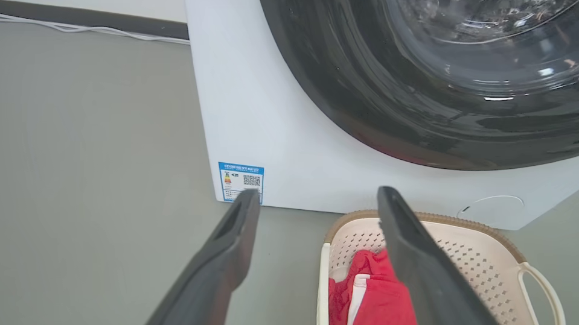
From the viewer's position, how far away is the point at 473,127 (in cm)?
34.9

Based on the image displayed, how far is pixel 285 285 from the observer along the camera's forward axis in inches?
20.37

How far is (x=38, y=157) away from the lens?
67.0cm

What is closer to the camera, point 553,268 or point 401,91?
point 401,91

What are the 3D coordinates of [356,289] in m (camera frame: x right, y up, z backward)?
(0.103, -0.196, -0.455)

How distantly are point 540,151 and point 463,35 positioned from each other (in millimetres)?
187

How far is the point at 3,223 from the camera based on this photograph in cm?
57.8

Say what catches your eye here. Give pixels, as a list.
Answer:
- blue label [240,181]

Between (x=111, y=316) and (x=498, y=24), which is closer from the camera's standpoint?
(x=498, y=24)

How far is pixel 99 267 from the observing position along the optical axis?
1.747 feet

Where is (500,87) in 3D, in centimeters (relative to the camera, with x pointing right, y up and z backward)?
(25.1, 9.0, -32.3)

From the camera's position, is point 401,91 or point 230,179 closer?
point 401,91

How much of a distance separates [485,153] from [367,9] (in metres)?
0.248

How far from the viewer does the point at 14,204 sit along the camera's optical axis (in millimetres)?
602

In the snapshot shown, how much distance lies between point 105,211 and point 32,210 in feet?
0.432

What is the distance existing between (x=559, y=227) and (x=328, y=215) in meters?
0.530

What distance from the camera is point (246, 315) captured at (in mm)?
490

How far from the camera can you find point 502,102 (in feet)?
1.071
